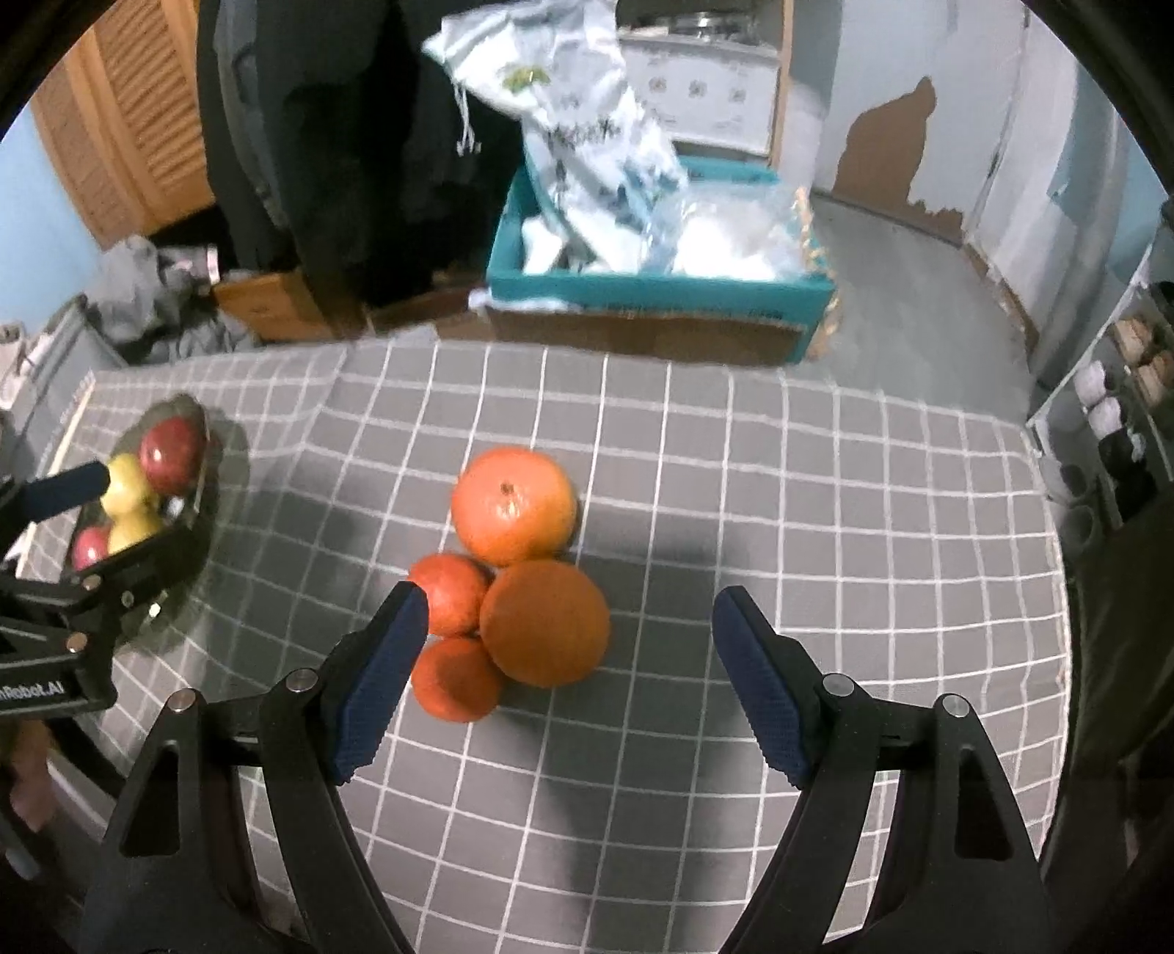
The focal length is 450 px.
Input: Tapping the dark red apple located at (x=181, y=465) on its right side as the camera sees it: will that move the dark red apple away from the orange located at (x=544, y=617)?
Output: yes
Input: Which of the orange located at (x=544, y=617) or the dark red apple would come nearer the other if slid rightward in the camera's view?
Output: the dark red apple
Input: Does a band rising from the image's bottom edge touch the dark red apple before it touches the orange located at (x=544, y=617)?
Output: no
